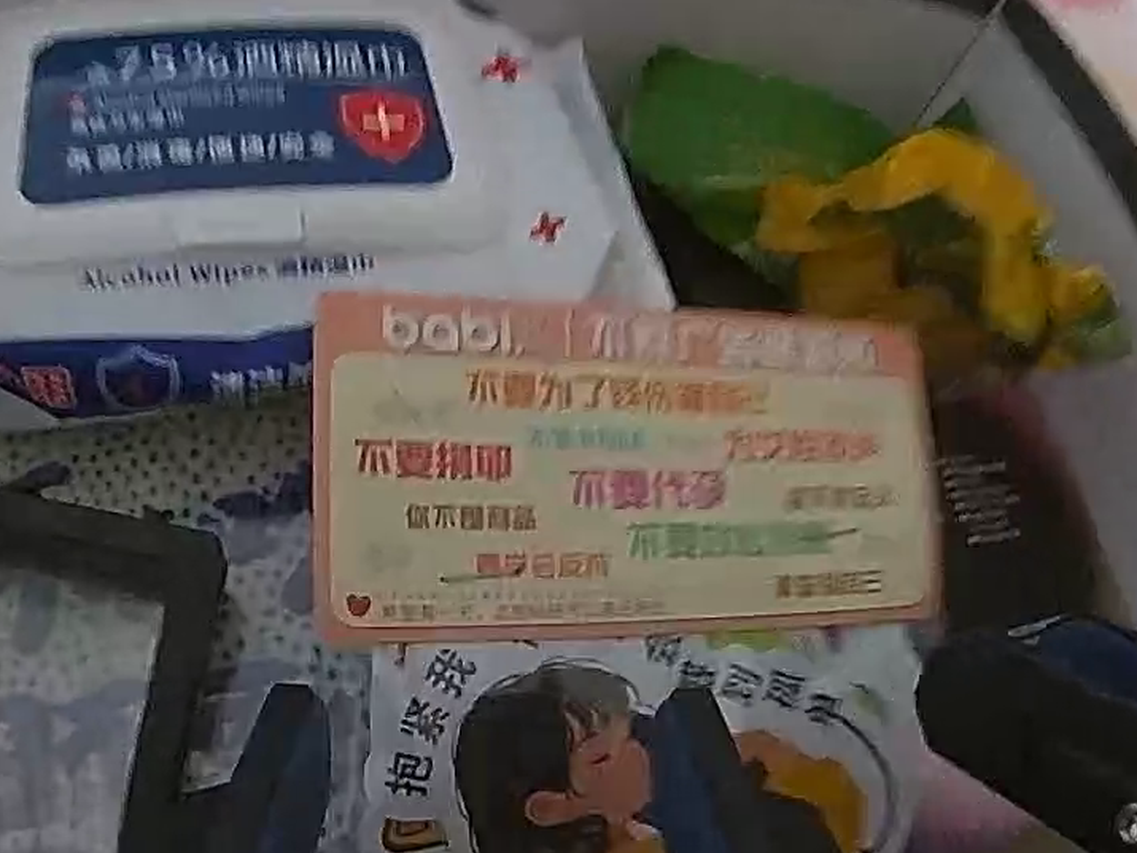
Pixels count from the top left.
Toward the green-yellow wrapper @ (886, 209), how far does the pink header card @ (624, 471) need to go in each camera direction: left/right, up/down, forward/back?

Right by 5.4 cm, then up by 5.0 cm, then forward by 1.5 cm.

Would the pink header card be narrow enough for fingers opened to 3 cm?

No.

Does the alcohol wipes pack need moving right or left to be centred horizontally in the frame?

Right.

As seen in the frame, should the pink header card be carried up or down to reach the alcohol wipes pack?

Up.

